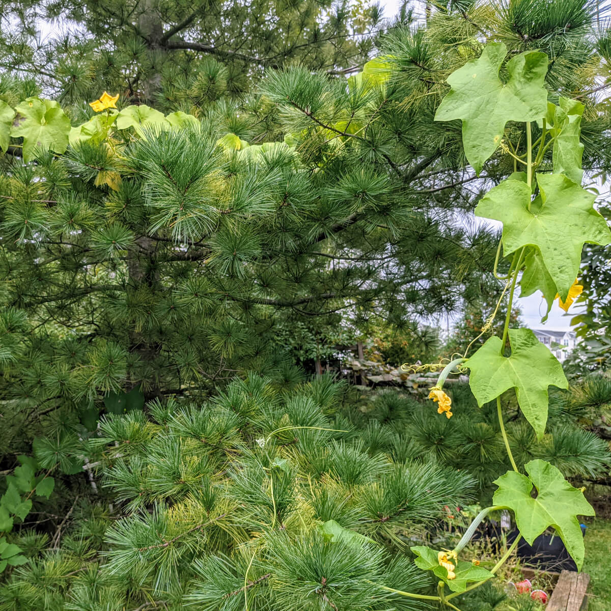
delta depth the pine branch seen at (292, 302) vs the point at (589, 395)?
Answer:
Roughly 0.54 meters.
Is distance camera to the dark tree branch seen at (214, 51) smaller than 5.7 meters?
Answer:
yes
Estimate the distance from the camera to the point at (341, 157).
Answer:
I'd estimate 2.05 meters.
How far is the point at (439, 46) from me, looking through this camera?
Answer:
Somewhere near 1.67 meters.
